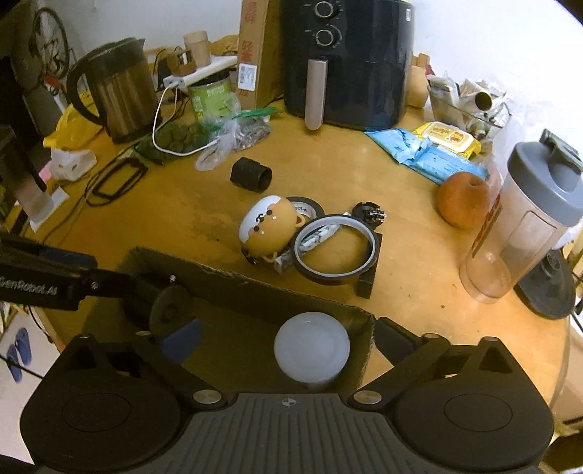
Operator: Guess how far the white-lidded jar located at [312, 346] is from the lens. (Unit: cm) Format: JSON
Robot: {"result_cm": 18.8}
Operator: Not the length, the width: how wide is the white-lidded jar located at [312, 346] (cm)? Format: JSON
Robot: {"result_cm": 5.5}
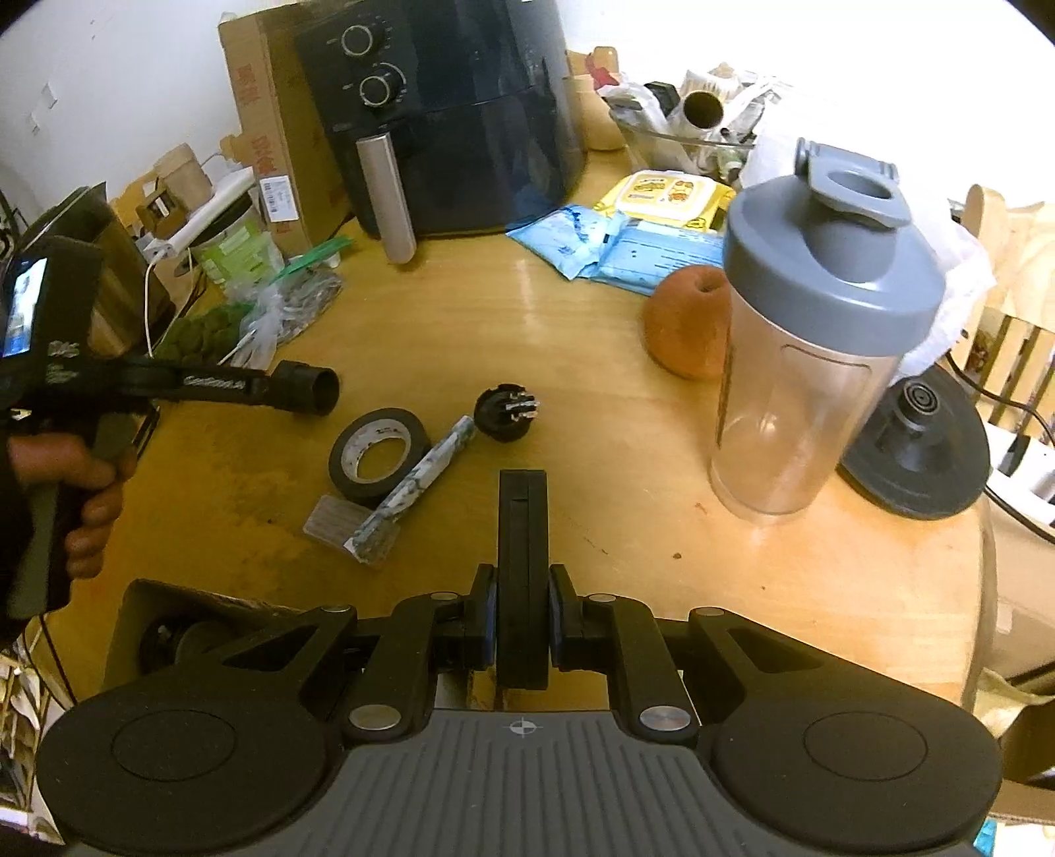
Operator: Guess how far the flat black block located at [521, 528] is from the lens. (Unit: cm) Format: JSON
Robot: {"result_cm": 13.1}
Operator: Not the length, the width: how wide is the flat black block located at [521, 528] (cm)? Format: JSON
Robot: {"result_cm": 1.3}
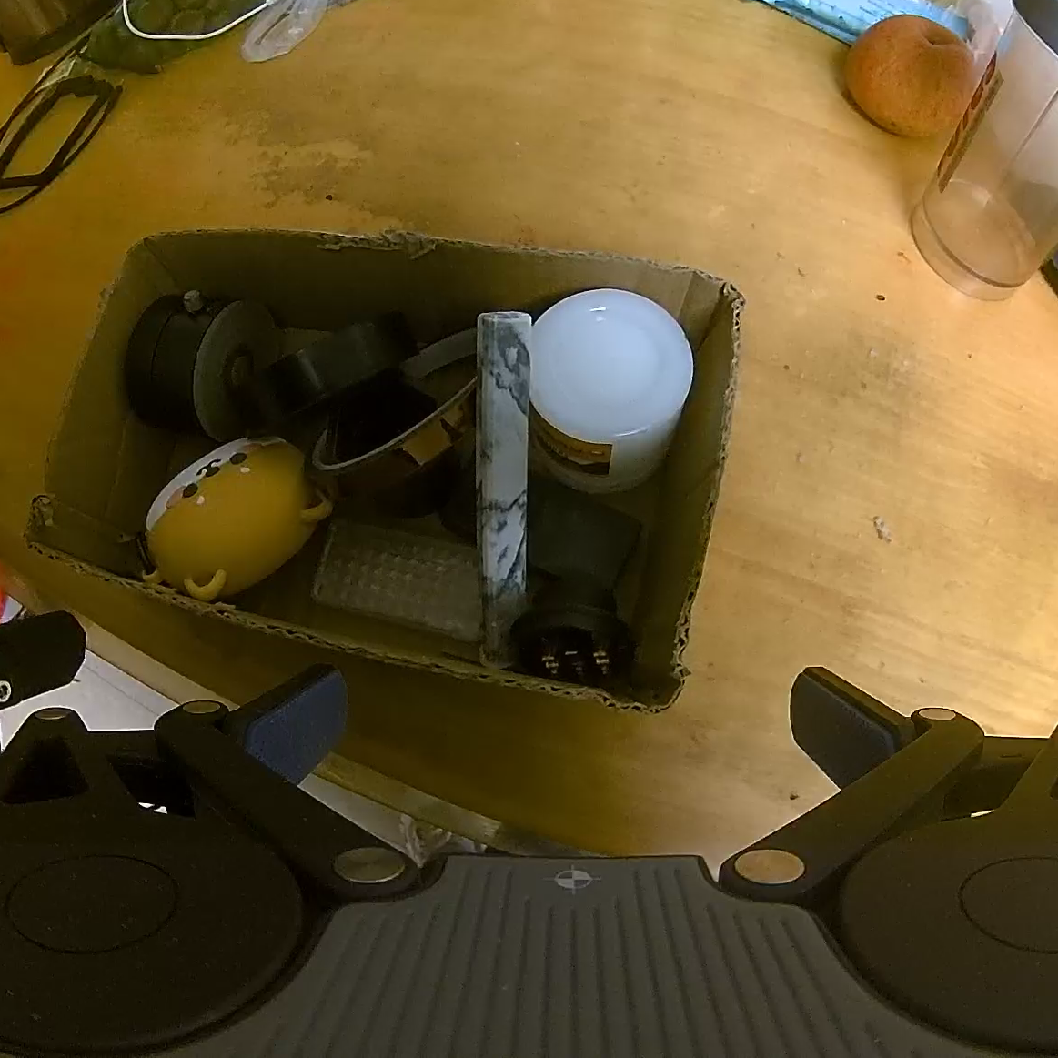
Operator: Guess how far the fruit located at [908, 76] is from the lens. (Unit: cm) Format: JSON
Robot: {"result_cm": 28.7}
